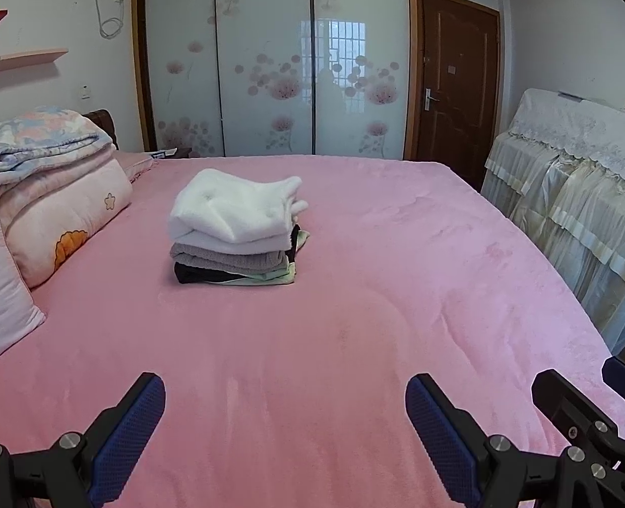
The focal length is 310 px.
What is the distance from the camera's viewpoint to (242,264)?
0.626 metres

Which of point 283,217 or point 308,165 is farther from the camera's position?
point 308,165

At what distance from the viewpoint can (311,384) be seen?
0.420 m

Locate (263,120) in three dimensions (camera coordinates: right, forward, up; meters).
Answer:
(-0.343, 2.178, 1.020)

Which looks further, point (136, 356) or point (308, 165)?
point (308, 165)

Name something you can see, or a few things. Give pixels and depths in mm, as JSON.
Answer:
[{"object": "pink bedspread", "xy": [334, 353], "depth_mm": 473}, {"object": "rolled quilt", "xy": [47, 176], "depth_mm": 615}]

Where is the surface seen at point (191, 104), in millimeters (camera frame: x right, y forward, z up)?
(-908, 2115, 1208)

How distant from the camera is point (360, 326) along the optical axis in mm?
531

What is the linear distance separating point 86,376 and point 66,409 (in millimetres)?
75

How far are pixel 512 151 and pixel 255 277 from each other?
1.835 m

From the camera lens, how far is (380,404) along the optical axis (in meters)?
0.389

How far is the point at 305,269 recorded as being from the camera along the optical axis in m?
0.690

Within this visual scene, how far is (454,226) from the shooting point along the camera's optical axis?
0.919 metres

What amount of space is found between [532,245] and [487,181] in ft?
4.216

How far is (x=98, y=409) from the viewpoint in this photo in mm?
343

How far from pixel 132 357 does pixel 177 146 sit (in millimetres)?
2300

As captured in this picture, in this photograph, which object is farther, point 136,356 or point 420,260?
point 420,260

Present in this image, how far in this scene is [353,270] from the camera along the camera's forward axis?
0.685 m
